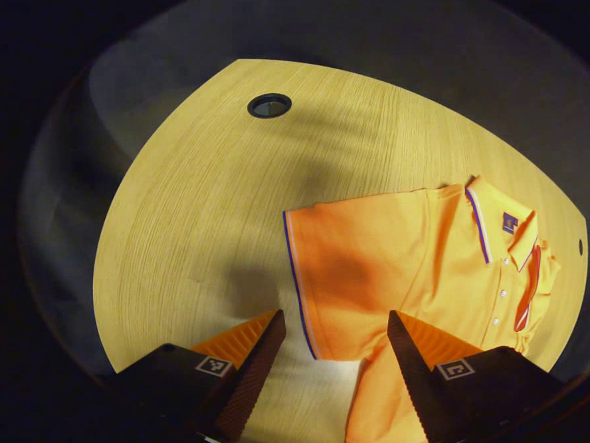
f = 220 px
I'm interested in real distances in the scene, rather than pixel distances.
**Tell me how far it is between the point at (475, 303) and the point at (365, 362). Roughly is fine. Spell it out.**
Six inches.

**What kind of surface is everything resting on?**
It is a light wood-grain tabletop with curved-looking edges.

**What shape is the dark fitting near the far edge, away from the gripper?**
Round, like a ring

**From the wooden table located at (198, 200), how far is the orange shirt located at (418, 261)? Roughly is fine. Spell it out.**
Nine inches.

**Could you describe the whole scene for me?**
An orange polo shirt with a collar and striped trim lies on a light wood-grain table. Two dark gripper fingers with orange inner parts and small square markers reach in from the bottom of the view. The area around the table is dark.

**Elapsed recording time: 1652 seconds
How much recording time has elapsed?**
The elapsed recording time is 1652 seconds.

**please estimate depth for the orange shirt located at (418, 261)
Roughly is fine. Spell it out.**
Seven inches.

